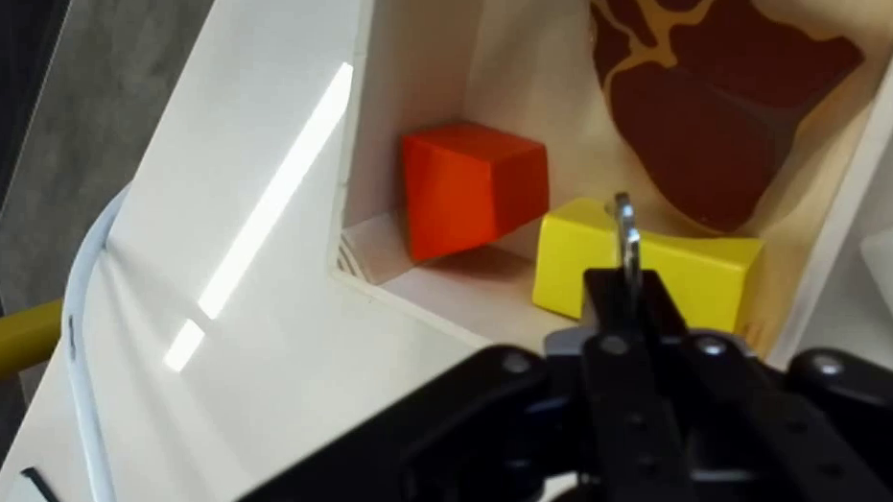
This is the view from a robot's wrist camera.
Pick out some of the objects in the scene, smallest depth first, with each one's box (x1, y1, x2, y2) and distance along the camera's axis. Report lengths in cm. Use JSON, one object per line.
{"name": "yellow block", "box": [532, 199, 762, 332], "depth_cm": 19.2}
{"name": "red block", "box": [402, 122, 549, 261], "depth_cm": 21.0}

